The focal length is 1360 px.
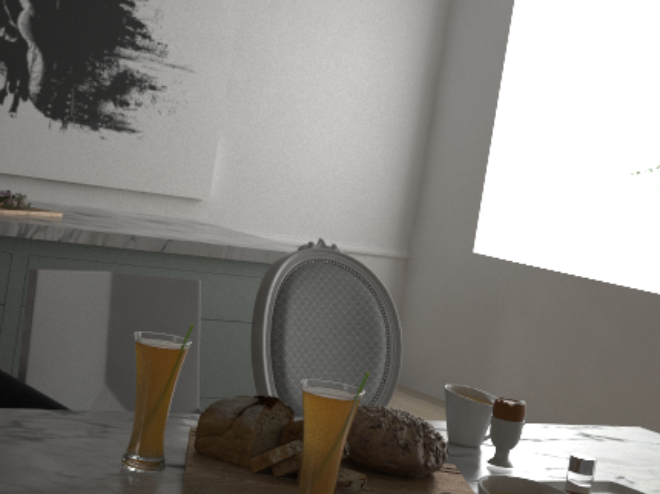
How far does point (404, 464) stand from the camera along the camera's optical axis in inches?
67.1

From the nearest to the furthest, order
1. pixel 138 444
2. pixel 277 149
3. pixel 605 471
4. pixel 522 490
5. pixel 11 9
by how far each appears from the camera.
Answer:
pixel 522 490
pixel 138 444
pixel 605 471
pixel 11 9
pixel 277 149

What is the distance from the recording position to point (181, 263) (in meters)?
3.72

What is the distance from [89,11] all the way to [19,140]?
0.59m

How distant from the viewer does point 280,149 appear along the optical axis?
605 cm

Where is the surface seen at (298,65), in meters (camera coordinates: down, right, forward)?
(-0.81, -0.14, 6.04)

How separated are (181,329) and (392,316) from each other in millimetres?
537

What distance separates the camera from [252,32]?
588 centimetres

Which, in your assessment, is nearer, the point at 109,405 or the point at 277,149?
the point at 109,405

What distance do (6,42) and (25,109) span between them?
27 cm

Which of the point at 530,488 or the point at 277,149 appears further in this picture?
the point at 277,149

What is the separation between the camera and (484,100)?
20.3 ft

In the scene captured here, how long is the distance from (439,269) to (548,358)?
83 cm

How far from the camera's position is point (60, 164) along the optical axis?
17.8 feet

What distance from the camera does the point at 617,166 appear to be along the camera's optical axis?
606cm

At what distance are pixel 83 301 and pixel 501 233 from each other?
4105mm

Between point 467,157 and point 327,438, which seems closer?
point 327,438

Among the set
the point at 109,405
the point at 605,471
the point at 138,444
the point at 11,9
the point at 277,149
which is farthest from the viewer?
the point at 277,149

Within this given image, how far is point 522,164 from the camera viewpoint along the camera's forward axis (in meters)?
6.26

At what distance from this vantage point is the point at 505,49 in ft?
20.1

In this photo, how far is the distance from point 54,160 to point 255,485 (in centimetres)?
401

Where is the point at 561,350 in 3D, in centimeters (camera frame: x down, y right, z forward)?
(43, 96, 567)

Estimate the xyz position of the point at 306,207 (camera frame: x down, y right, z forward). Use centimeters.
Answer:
(-18, -11, 617)
